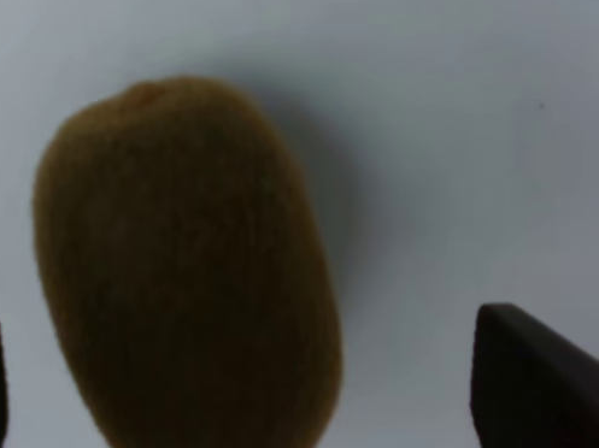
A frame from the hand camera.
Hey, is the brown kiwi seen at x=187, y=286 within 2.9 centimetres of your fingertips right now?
Yes
